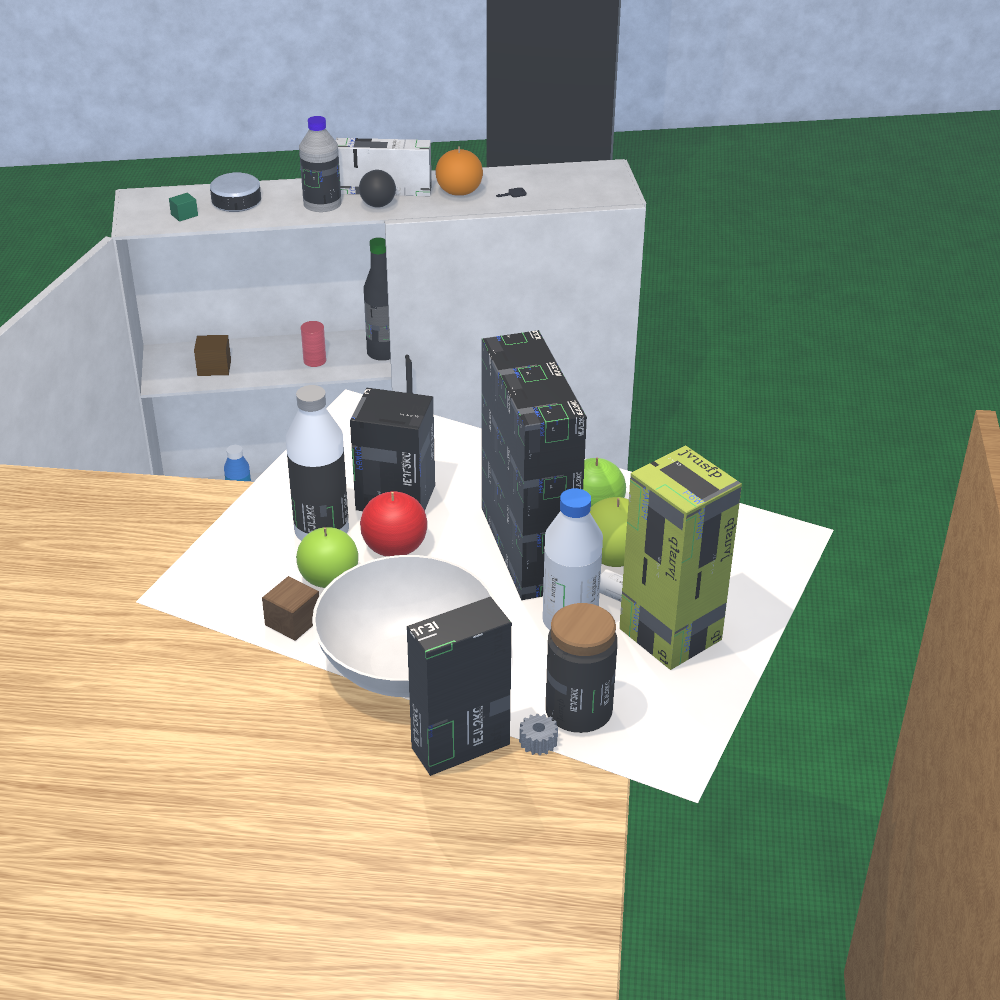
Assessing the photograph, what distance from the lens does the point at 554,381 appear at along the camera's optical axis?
158.7 centimetres

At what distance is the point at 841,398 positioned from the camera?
3423 millimetres

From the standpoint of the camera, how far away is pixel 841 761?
260.8 centimetres

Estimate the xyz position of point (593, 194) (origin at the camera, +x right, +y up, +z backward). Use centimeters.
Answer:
(16.3, 53.1, -277.6)

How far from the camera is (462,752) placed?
148.0 centimetres

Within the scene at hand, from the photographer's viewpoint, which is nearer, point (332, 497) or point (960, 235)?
point (332, 497)

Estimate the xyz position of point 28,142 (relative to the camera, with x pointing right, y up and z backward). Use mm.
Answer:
(-1244, 943, -4210)

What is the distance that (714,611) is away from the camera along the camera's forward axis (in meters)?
1.584

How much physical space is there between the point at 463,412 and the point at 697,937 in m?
1.072

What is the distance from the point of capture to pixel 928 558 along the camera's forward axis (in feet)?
9.876

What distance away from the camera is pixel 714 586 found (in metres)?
1.560

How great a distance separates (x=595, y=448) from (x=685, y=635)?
4.900 feet

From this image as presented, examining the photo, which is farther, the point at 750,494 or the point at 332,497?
the point at 750,494

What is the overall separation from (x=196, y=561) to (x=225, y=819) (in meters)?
0.364

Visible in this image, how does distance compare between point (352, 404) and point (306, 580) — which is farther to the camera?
point (352, 404)

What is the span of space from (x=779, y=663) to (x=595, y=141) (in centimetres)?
142.3

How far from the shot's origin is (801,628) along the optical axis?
285.6 centimetres
